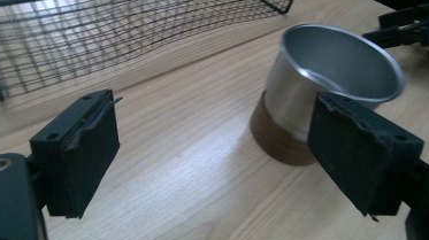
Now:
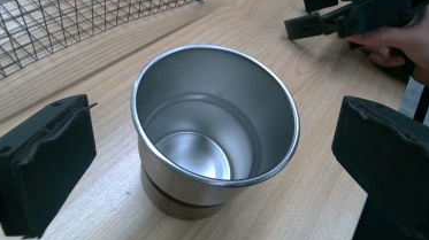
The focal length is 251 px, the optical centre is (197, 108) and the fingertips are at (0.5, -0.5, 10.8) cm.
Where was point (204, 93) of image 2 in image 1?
[310, 68]
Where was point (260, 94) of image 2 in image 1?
[361, 65]
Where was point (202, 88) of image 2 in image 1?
[309, 64]
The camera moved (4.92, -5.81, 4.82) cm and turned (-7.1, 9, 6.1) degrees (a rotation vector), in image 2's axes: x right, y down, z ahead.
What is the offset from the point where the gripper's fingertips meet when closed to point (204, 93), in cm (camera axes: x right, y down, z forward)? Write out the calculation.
Same point in image 1: (310, 68)
Lens distortion: small
Corrected for the turn = (310, 68) rotated by (7.1, -9, -6.1) degrees = (262, 29)
Shift in y = 29 - 93 = -64 px
Pixels from centre = 29 - 108 = -79 px
Depth = (focal length * move down - pixels from centre * move ahead) / shift = (251 * (-5.81) - (-79) * 4.82) / (-64) = (-1458.31 - (-380.78)) / (-64) = -1077.53 / (-64) = 16.8 cm
Right of the camera = (x - centre x) * depth / focal length = (204 - 197) * 16.8 / 251 = 0.5 cm
Down from the camera = (y - centre y) * depth / focal length = (93 - 108) * 16.8 / 251 = -1.0 cm
Offset = (right, down, depth) - fingertips = (0.5, -1.0, 16.8) - (0.5, -0.5, 10.8) = (0.0, -0.5, 6.0) cm
Would the fingertips close on that exact spot? no
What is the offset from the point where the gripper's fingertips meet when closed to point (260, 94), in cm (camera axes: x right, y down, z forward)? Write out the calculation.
Same point in image 1: (361, 65)
Lens distortion: small
Corrected for the turn = (361, 65) rotated by (7.1, -9, -6.1) degrees = (307, 23)
Shift in y = 23 - 94 = -71 px
Pixels from centre = 23 - 108 = -85 px
Depth = (focal length * move down - pixels from centre * move ahead) / shift = (251 * (-5.81) - (-85) * 4.82) / (-71) = (-1458.31 - (-409.7)) / (-71) = -1048.61 / (-71) = 14.8 cm
Right of the camera = (x - centre x) * depth / focal length = (260 - 197) * 14.8 / 251 = 3.7 cm
Down from the camera = (y - centre y) * depth / focal length = (94 - 108) * 14.8 / 251 = -0.8 cm
Offset = (right, down, depth) - fingertips = (3.7, -0.8, 14.8) - (0.5, -0.5, 10.8) = (3.2, -0.3, 4.0) cm
Would the fingertips close on that exact spot? no
